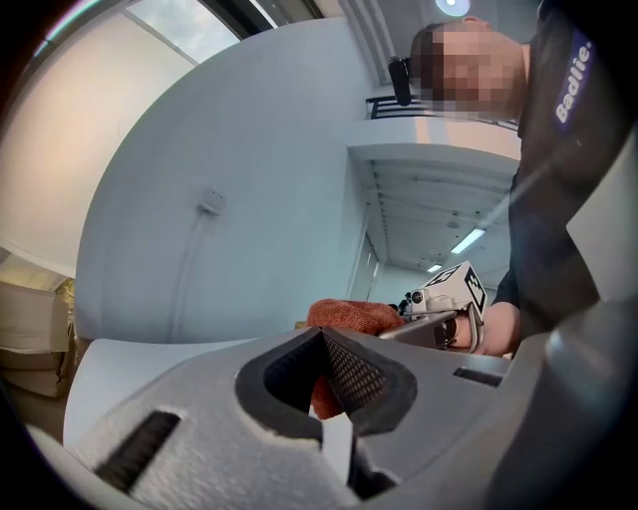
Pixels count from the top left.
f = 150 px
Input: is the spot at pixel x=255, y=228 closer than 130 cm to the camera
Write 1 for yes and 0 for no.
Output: 1
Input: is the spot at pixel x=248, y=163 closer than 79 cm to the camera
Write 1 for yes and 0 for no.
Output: 1
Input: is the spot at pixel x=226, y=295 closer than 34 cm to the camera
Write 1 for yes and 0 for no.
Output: 0
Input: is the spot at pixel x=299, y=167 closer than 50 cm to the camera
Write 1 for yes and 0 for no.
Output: 0
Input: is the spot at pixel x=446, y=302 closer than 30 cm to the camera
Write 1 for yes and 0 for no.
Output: 1
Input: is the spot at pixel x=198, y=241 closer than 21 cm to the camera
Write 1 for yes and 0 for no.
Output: 0
